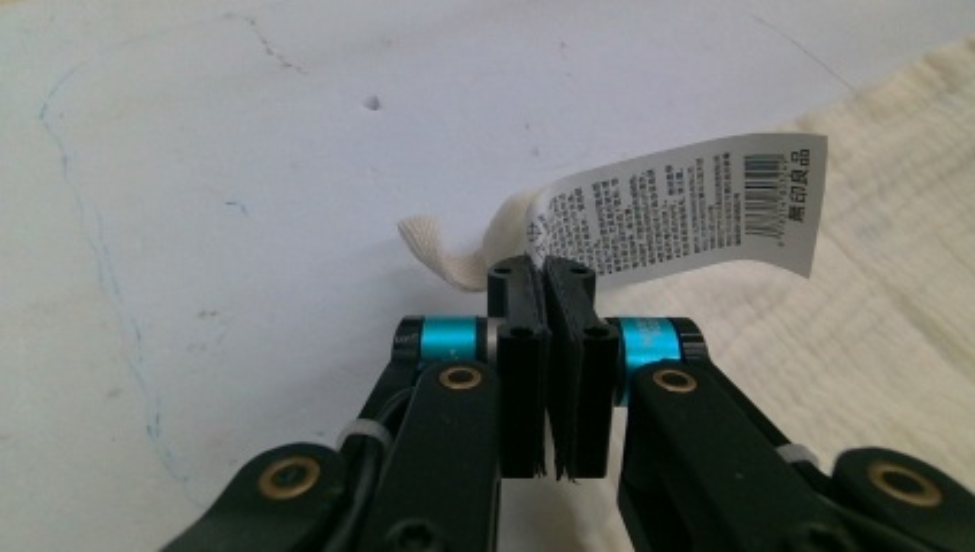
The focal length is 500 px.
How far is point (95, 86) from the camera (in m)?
0.162
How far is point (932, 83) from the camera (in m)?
0.230
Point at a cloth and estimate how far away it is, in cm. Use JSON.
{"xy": [845, 346], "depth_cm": 15.2}
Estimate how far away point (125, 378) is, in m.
0.119
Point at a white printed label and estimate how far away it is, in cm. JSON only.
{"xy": [688, 208], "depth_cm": 12.9}
